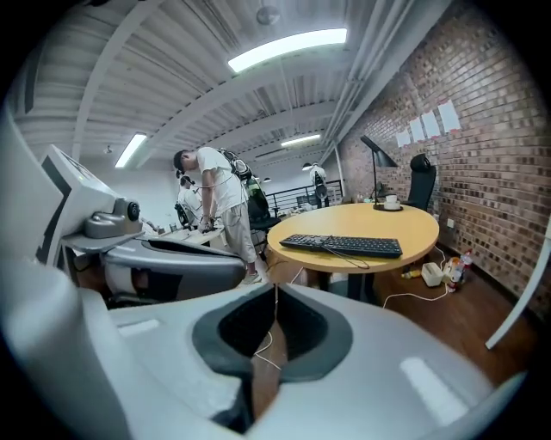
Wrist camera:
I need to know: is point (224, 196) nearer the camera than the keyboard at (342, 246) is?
no
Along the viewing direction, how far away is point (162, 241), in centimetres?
Close to 9.9cm.
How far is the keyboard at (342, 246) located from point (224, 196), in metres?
I get 1.122m.
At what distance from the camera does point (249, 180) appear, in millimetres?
It's roughly 1394mm from the lens.
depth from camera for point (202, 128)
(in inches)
About 103.1in from the camera.
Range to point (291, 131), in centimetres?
About 389.3cm from the camera.
